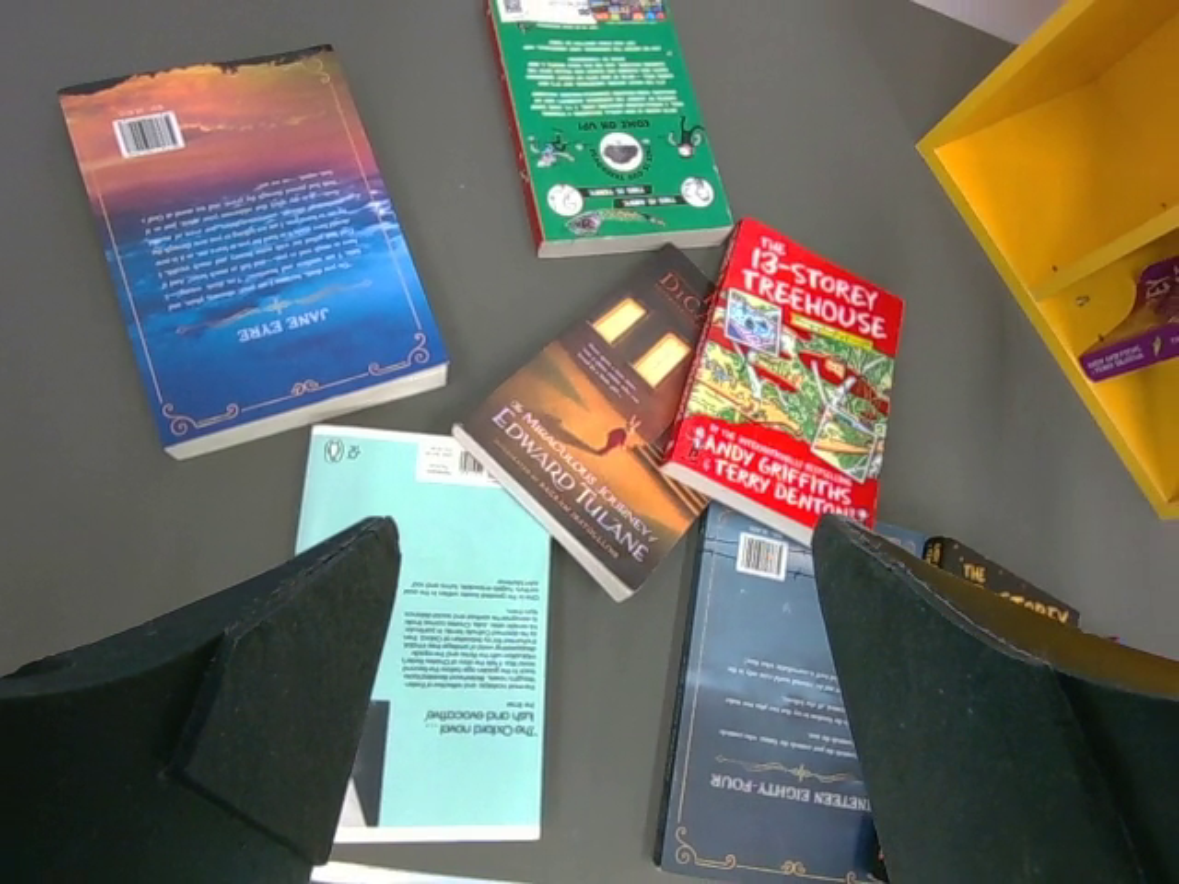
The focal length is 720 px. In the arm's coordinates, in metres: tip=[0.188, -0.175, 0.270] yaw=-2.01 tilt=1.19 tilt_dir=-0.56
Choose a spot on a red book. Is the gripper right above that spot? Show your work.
Red book: pixel (783, 406)
Where the gripper would land: (471, 612)
Gap right in the image ≈ 0.177 m
Gap up in the image ≈ 0.123 m
Image right, in the arm's axes = (cos(yaw), sin(yaw)) = (cos(-2.01), sin(-2.01)) = (-0.425, -0.905)
Image up, in the arm's axes = (-sin(yaw), cos(yaw)) = (0.905, -0.425)
Move = gap right · image right + gap up · image up = 0.177 · (-0.425, -0.905) + 0.123 · (0.905, -0.425) = (0.036, -0.212) m
Target = tip + move = (0.188, -0.175) + (0.036, -0.212) = (0.224, -0.387) m
Distance to move = √(0.036² + (-0.212)²) = 0.215 m
Lined up (within 0.02 m)? 0.215 ≥ 0.02, so no
